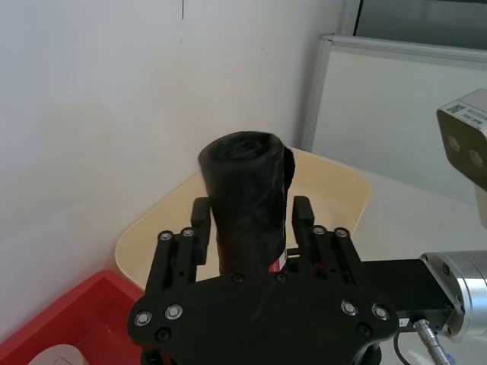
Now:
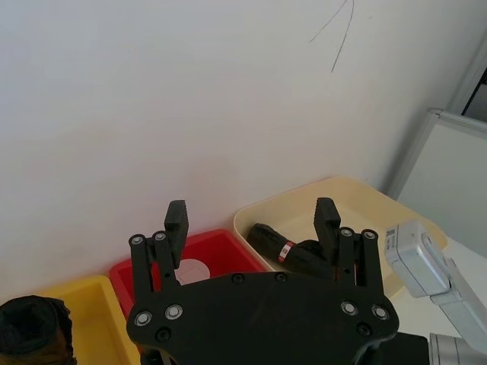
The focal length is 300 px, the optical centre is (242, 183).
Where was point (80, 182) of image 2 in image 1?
out of view
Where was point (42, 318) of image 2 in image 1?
out of view
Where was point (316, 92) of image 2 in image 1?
[173, 48]
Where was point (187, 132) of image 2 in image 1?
out of view
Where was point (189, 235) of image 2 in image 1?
[55, 298]
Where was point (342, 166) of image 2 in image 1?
[244, 128]
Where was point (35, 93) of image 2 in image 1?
out of view
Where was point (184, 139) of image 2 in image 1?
out of view
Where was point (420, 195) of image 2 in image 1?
[334, 132]
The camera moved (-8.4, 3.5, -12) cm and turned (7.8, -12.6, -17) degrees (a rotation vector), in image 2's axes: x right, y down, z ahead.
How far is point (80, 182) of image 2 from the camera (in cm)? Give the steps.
In image 1: out of view, so can't triangulate
Estimated depth ≈ 30.7 cm
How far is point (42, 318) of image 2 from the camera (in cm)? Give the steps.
In image 1: out of view, so can't triangulate
Estimated depth ≈ 21.7 cm
